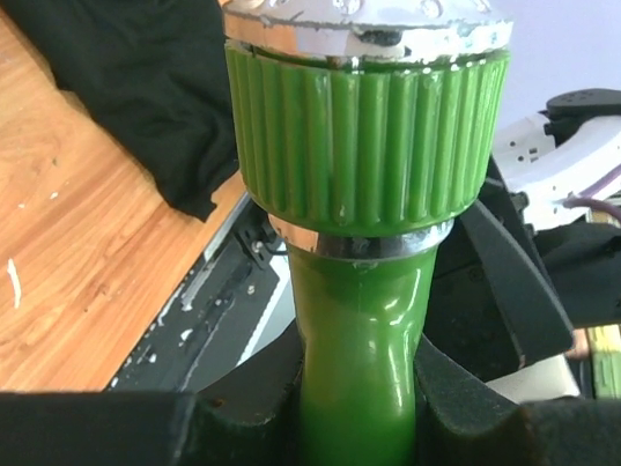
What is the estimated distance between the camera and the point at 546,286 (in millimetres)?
186

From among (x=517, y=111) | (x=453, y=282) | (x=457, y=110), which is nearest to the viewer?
(x=457, y=110)

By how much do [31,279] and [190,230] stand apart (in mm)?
165

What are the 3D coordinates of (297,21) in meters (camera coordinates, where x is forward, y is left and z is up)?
(0.065, 0.001, 0.027)

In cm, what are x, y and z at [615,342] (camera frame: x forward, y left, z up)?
(365.3, -238.6, -85.8)

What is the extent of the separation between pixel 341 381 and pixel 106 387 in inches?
15.41

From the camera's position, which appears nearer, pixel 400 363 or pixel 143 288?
pixel 400 363

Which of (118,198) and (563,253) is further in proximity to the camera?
(118,198)

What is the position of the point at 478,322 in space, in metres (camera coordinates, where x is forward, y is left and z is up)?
(0.206, -0.072, -0.038)

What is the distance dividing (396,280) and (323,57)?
0.114ft

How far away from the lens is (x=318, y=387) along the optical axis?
82mm

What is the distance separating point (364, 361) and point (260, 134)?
0.039m

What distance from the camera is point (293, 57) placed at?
0.066 meters

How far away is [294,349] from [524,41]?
760 millimetres

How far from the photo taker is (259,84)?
70 millimetres

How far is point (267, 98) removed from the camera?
2.75 inches

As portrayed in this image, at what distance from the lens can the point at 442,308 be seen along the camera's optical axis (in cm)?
21.5

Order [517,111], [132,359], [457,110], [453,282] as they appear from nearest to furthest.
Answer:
[457,110], [453,282], [132,359], [517,111]

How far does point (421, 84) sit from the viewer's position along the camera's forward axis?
0.210 feet

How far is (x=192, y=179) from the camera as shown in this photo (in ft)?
1.639

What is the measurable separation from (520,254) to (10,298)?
1.111 feet

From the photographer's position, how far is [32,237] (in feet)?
1.241

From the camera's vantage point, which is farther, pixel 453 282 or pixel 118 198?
pixel 118 198
